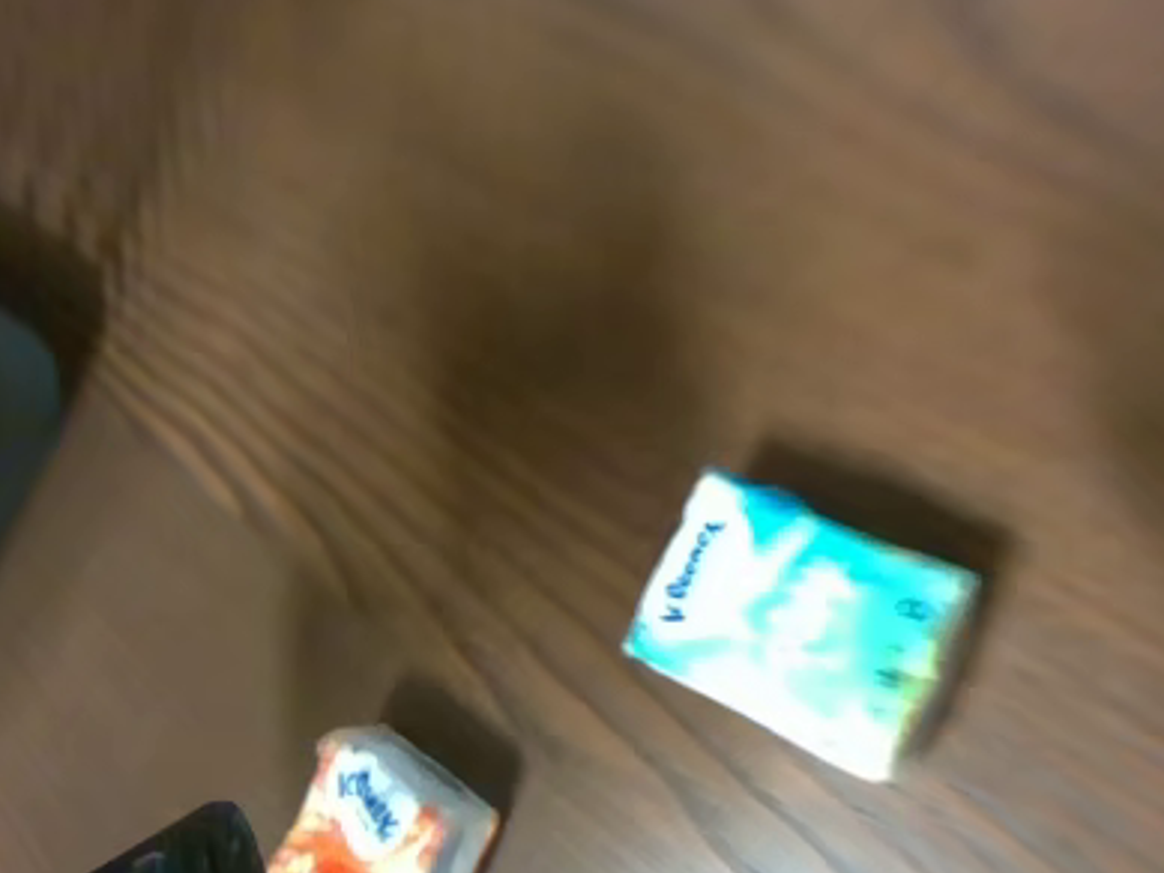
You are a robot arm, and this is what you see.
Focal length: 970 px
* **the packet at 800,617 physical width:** 4.9 cm
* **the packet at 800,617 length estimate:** 7.2 cm
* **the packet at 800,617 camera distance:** 22.4 cm
